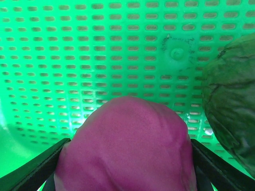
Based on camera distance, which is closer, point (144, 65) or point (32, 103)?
point (144, 65)

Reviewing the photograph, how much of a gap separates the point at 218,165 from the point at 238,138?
0.049 ft

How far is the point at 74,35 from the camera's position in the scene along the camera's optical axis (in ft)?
0.361

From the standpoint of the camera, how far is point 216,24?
96 millimetres

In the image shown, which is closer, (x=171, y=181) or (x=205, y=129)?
(x=171, y=181)

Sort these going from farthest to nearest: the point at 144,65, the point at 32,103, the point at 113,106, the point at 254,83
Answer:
the point at 32,103
the point at 144,65
the point at 113,106
the point at 254,83

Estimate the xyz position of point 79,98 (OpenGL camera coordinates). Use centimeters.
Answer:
(-3.7, -0.3, -12.6)

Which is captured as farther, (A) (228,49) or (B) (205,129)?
(B) (205,129)

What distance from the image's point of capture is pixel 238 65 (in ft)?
0.218

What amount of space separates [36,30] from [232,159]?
182 mm

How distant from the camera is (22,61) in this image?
4.79 inches

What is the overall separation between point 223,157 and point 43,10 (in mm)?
176

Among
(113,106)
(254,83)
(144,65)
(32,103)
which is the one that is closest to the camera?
(254,83)

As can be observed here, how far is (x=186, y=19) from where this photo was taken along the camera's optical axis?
9.8 cm

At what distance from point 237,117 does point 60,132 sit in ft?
0.432

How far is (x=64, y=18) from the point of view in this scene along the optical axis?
107 mm

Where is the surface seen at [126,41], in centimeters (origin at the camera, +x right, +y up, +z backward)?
(0.0, 3.6, -10.7)

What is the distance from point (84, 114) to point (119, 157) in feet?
0.220

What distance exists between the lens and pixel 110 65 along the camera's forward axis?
0.373 feet

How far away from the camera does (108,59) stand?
0.113 meters

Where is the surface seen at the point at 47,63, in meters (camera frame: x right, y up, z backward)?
(-0.061, 0.024, -0.120)

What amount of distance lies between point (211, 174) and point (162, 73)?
6.6 cm

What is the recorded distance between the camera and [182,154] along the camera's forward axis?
80mm
